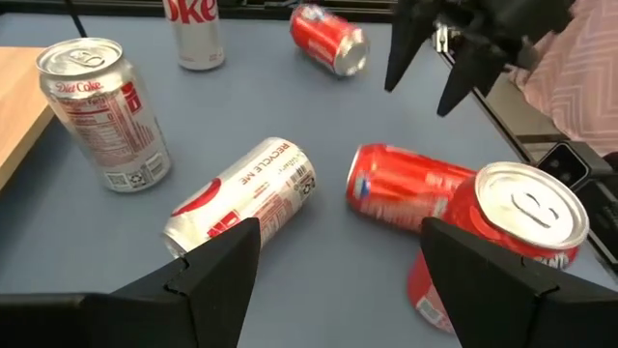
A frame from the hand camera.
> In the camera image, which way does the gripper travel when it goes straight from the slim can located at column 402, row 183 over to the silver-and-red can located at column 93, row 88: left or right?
left
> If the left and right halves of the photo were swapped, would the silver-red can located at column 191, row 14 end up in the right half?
yes
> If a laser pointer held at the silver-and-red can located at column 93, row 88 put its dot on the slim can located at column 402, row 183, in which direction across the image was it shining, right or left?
right
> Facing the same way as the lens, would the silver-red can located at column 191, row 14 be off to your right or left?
left
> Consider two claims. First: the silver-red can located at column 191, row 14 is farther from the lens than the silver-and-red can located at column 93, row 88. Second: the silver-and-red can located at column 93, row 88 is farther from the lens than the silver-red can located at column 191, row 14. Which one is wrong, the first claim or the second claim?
the second claim
